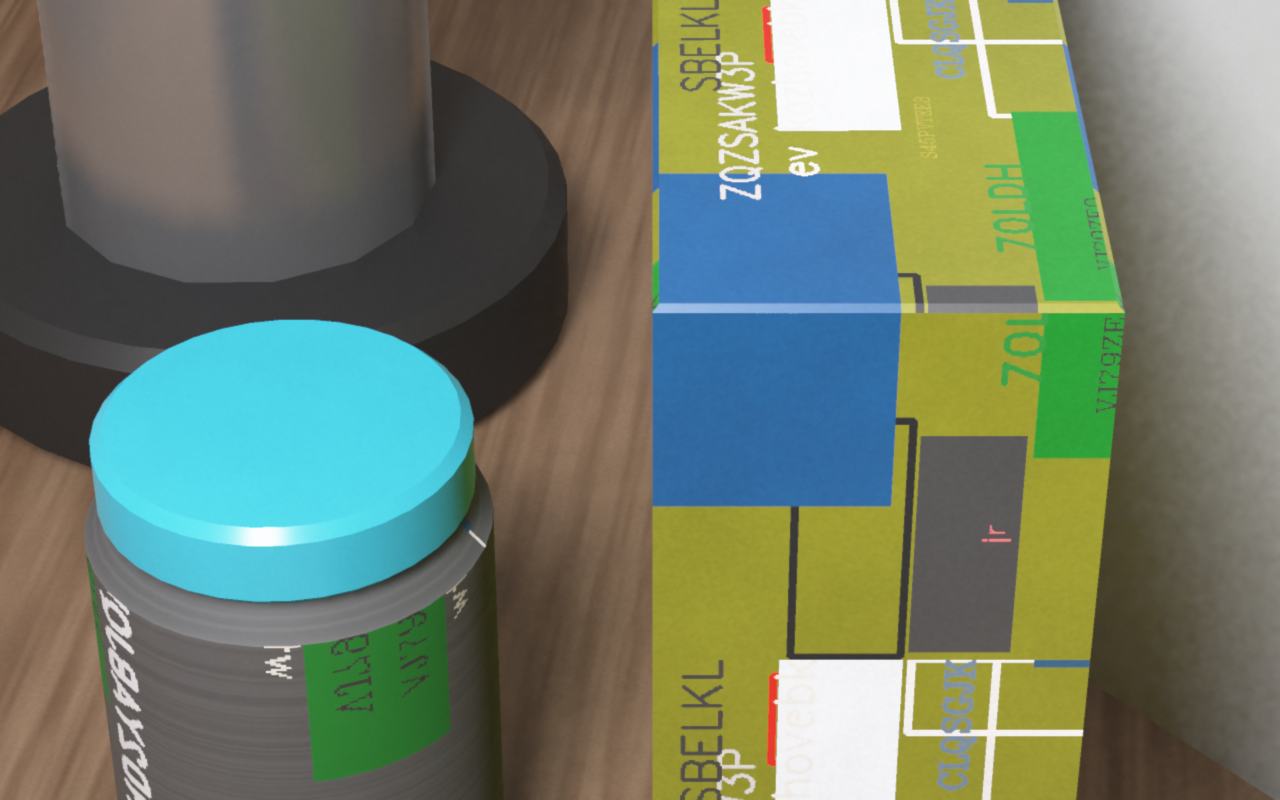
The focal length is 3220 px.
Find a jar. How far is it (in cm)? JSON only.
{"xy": [294, 572], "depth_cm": 50.3}
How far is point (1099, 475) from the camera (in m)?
0.39
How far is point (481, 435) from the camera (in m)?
0.71
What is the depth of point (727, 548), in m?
0.39
